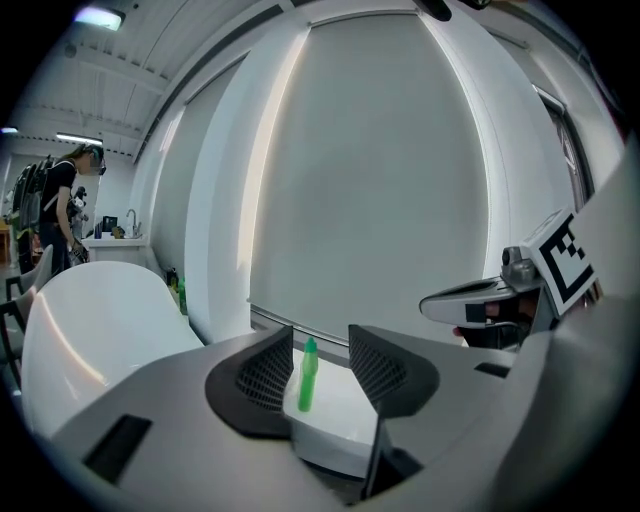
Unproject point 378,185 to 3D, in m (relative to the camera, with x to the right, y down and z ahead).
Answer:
(0.160, -0.190, 0.384)

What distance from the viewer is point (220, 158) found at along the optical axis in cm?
38.6

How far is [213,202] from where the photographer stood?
39.9 centimetres

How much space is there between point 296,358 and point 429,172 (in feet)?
2.60

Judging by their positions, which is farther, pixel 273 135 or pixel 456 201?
pixel 273 135

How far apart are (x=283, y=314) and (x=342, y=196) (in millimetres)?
444

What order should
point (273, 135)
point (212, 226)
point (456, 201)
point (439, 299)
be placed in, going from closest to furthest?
1. point (439, 299)
2. point (456, 201)
3. point (212, 226)
4. point (273, 135)

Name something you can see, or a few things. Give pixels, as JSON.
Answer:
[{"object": "bottle", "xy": [308, 375]}]

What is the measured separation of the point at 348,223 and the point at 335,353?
0.50 m

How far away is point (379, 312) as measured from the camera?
0.39 metres

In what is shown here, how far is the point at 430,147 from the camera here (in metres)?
0.32

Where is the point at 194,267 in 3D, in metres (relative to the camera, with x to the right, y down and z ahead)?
(-0.454, 0.049, 0.450)

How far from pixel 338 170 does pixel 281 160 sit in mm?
234

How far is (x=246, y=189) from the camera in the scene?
1.642 feet

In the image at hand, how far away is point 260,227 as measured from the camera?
1.788ft

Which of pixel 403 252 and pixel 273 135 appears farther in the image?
pixel 273 135

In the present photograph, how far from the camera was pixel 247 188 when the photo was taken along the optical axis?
19.75 inches

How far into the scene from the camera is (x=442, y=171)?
31.5 cm
